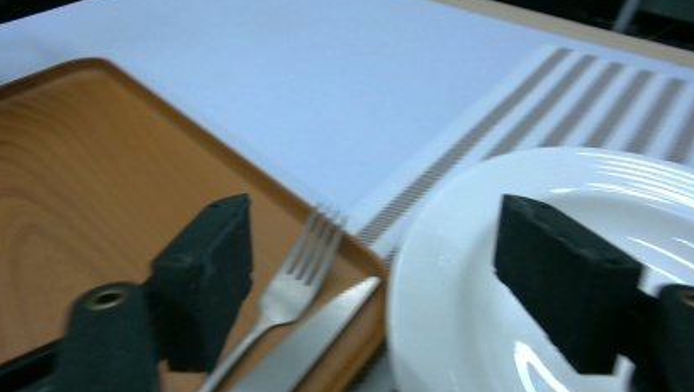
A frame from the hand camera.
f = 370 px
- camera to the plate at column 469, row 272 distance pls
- Depth: 17.0 centimeters.
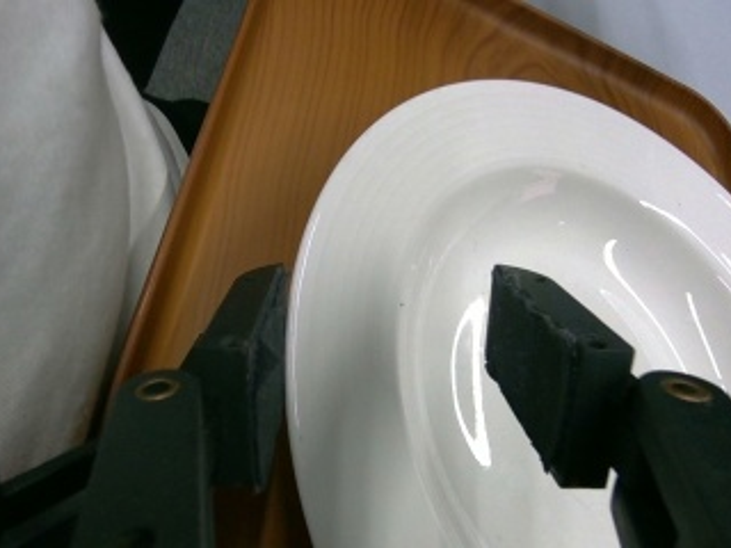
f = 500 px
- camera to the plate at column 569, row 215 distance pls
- Depth: 18.5 centimeters.
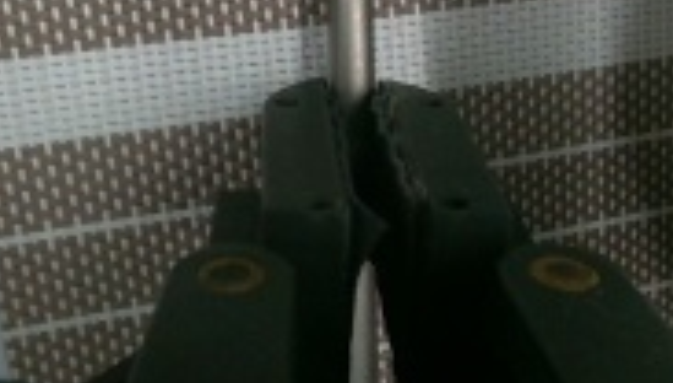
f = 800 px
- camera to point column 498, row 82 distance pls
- Depth: 11.4 centimeters.
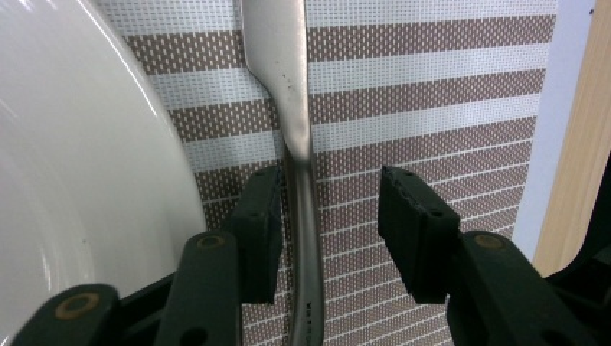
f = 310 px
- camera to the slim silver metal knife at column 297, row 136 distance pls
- Depth: 11.3 centimeters.
